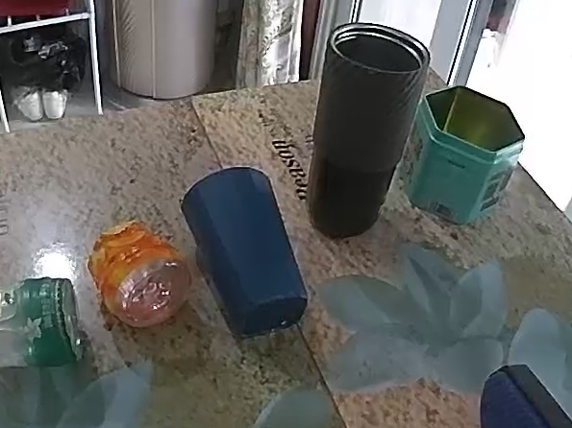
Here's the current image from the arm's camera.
Question: What's the biggest dimension of the tall black tumbler at (371, 146)?
Answer: 18 centimeters.

Question: Planning a pinch grasp on the tall black tumbler at (371, 146): how wide is it?
Answer: 7 centimeters.

Question: Distance between the green square cup at (478, 150) and the tall black tumbler at (371, 146) please
Answer: 12 centimeters.

